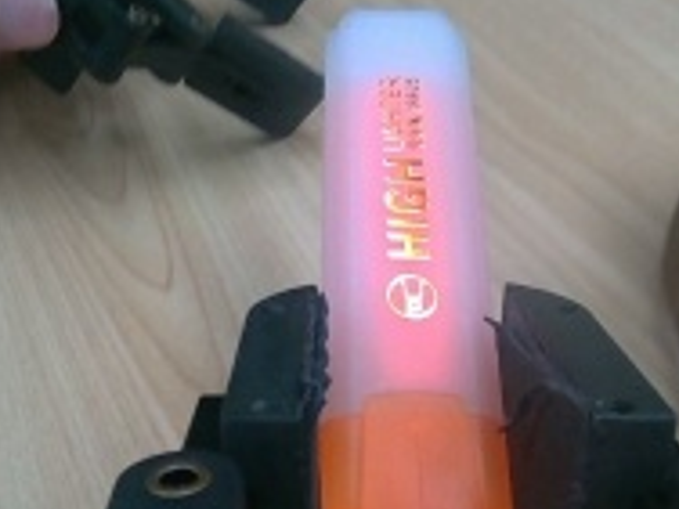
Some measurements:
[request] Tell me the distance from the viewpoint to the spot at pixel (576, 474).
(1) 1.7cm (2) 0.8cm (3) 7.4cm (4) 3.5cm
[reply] 3
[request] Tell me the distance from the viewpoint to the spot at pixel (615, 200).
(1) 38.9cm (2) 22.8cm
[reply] 2
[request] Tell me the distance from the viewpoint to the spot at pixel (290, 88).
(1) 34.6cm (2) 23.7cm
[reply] 2
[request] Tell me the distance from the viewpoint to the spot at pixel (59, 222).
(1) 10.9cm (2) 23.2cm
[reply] 2
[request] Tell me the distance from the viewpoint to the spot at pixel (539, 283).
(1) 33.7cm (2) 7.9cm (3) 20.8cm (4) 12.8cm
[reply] 3
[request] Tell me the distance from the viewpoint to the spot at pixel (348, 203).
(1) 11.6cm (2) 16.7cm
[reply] 1
